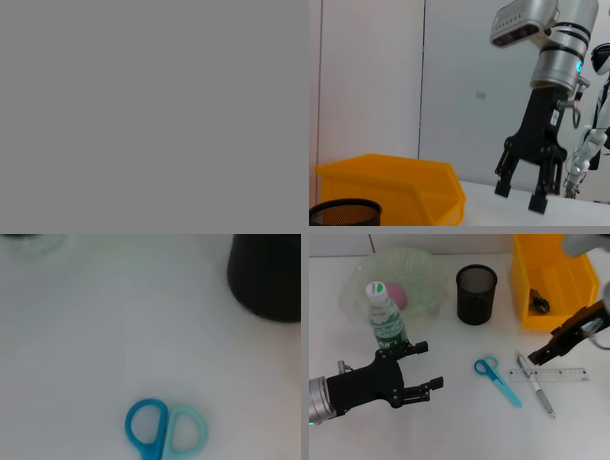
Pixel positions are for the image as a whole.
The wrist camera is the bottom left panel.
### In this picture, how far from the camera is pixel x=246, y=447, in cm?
The camera is 30.9 cm from pixel x=246, y=447.

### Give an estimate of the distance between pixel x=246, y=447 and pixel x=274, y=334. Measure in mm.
Approximately 81 mm.

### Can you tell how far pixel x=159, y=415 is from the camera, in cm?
31.8 cm.

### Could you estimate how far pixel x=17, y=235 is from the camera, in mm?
That's 342 mm.

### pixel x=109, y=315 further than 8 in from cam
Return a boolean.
True

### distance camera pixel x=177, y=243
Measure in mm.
Maybe 372 mm.

